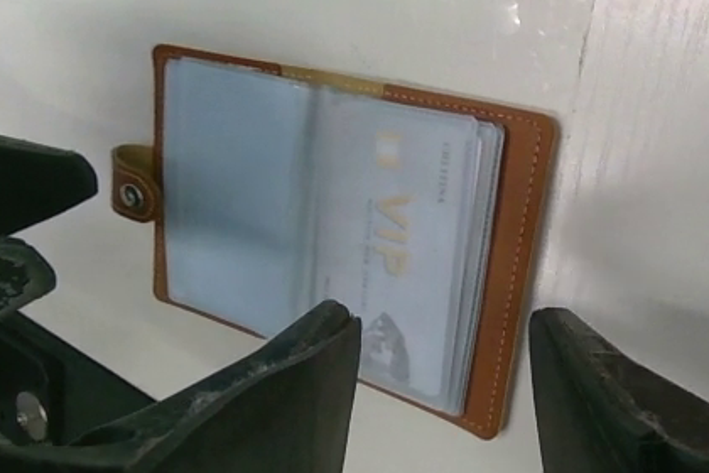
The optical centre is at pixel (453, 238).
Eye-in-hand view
Determine the vector, in meters, from the camera's origin to the pale VIP card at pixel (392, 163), with components along x right, y down, z forward. -> (-0.019, -0.023, 0.204)
